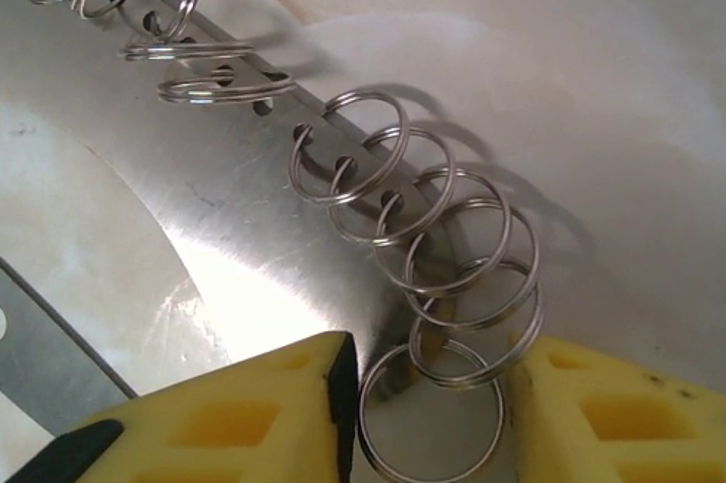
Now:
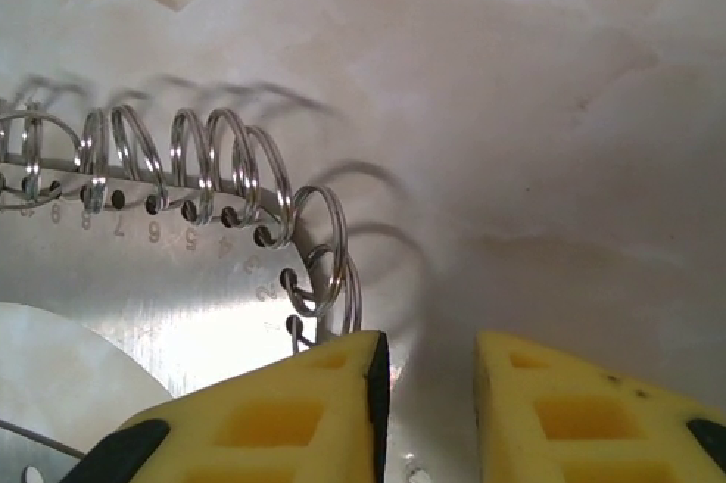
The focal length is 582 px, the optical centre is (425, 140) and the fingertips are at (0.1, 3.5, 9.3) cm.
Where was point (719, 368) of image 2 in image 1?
out of view
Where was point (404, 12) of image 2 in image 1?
[574, 124]
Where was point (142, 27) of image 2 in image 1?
[253, 25]
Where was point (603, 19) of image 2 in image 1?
out of view
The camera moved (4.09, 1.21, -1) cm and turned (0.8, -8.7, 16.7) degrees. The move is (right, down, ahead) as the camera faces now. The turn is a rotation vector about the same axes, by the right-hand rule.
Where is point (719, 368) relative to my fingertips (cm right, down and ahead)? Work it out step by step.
Same point in image 1: out of view, so can't triangulate
Depth by eye ≈ 8.2 cm
Right of the camera = (x − centre x) × depth / focal length = (719 − 425) × 8.2 / 582 = 4.1 cm
Down from the camera = (y − centre y) × depth / focal length = (368 − 140) × 8.2 / 582 = 3.2 cm
Offset = (right, down, depth) − fingertips = (4.1, 3.2, 8.2) − (0.1, 3.5, 9.3) = (4.0, -0.3, -1.1) cm
If I closed now, would that point be between the fingertips? maybe
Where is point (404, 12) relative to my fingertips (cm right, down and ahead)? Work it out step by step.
Same point in image 1: (574, 124)
Lens distortion: small
Corrected for the turn = (574, 124) rotated by (-0.8, 8.7, -16.7) degrees = (661, 74)
Shift in x = 661 − 404 = 257 px
Pixels from centre = 661 − 425 = 236 px
Depth = (focal length × move right − pixels from centre × move ahead) / shift = (582 × 4.09 − 236 × (-1)) / 257 = (2380.38 − (-236)) / 257 = 2616.38 / 257 = 10.2 cm
Right of the camera = (x − centre x) × depth / focal length = (404 − 425) × 10.2 / 582 = -0.4 cm
Down from the camera = (y − centre y) × depth / focal length = (12 − 140) × 10.2 / 582 = -2.2 cm
Offset = (right, down, depth) − fingertips = (-0.4, -2.2, 10.2) − (0.1, 3.5, 9.3) = (-0.5, -5.7, 0.9) cm
If I closed now, would that point be between the fingertips? no
